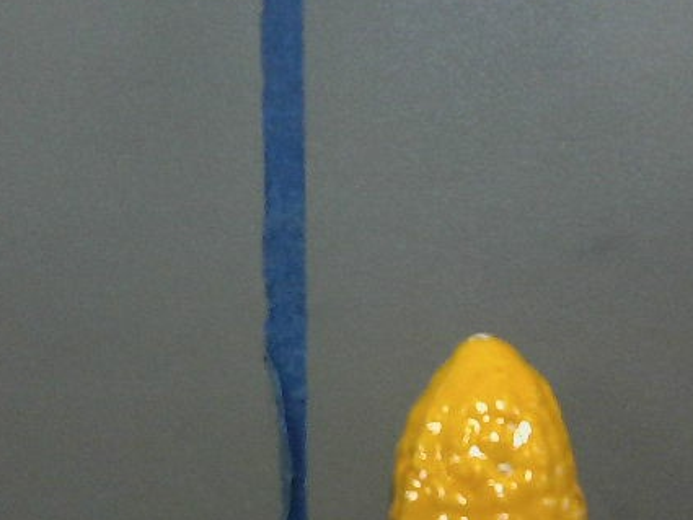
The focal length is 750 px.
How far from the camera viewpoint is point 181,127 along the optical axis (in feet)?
0.576

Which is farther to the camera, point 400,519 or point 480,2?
point 480,2

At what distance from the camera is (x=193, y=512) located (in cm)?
17.0

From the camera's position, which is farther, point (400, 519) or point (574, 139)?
point (574, 139)

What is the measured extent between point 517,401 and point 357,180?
6.0 centimetres

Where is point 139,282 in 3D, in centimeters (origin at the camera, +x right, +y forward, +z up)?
(-4.7, 17.5, -0.5)

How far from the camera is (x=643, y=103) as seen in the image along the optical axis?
0.160 metres

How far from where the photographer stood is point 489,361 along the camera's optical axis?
14.9 centimetres

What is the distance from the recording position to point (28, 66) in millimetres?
182

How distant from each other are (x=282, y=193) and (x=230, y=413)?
0.051 metres

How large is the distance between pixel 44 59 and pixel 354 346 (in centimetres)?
9.9

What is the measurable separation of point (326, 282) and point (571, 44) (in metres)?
0.074

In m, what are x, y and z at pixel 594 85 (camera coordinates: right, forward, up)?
(0.053, 0.161, 0.037)

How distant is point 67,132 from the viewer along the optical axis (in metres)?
0.180

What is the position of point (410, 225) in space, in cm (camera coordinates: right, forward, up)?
(1.4, 16.6, 0.8)

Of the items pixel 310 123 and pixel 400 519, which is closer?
pixel 400 519

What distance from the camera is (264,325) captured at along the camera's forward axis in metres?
0.170

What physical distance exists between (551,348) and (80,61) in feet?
0.412

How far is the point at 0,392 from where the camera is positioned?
0.587ft

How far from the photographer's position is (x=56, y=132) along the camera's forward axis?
18.0 centimetres

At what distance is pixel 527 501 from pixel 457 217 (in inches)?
2.43
